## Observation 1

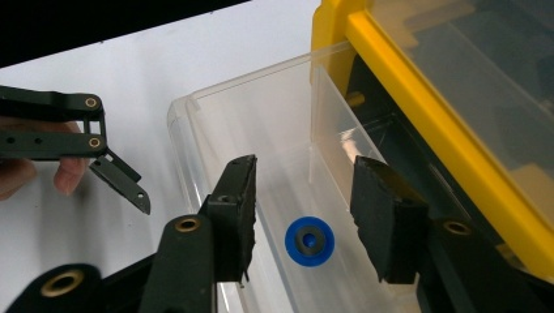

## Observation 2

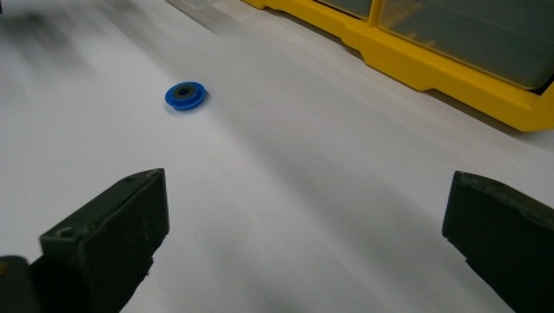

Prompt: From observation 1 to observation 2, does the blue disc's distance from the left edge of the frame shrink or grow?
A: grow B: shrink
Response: B

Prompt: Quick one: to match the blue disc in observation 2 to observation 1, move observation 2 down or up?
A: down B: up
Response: A

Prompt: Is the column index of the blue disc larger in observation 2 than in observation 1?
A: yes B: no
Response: B

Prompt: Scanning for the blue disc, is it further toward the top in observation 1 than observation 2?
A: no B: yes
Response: A

